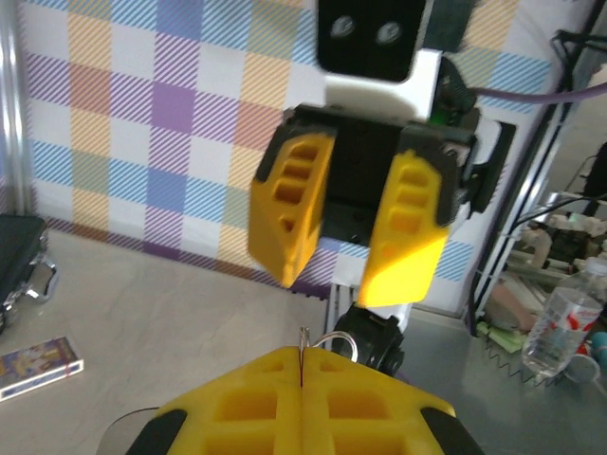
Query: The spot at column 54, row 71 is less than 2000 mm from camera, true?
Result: Yes
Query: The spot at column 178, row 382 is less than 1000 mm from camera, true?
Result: Yes
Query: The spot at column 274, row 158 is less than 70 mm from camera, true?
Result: No
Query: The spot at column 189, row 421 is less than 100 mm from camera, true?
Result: Yes
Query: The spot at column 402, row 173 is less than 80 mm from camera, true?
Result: No
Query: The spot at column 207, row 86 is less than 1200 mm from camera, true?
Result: Yes
